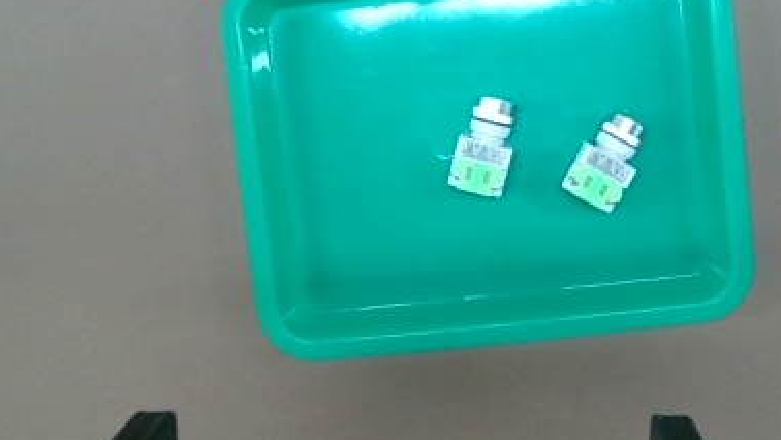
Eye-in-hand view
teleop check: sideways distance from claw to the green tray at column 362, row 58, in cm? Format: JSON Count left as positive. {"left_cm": 6.2}
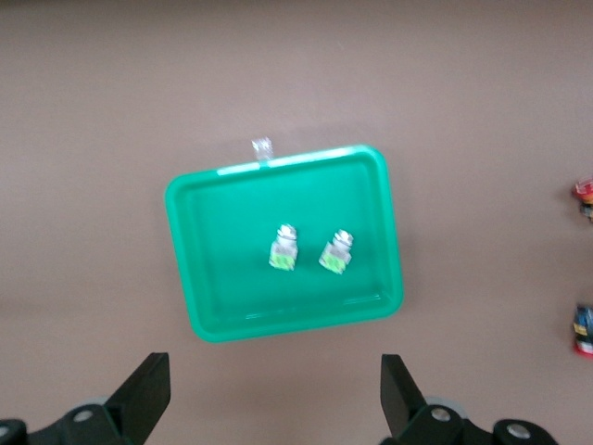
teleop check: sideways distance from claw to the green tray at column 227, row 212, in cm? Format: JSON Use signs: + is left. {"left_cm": 10.3}
